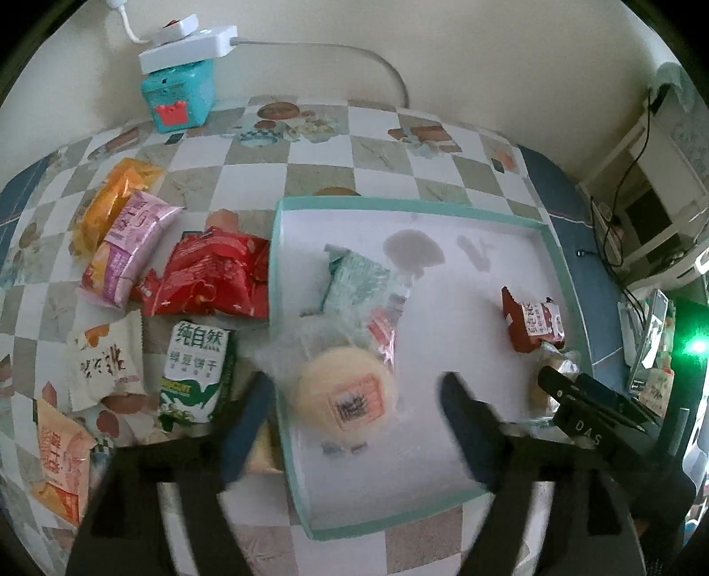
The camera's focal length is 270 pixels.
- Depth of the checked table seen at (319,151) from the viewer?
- 0.253 metres
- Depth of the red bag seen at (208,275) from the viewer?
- 0.155 metres
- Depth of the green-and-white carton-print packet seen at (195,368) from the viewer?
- 0.140 metres
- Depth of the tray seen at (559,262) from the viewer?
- 0.239 metres
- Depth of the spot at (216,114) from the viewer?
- 0.254 metres
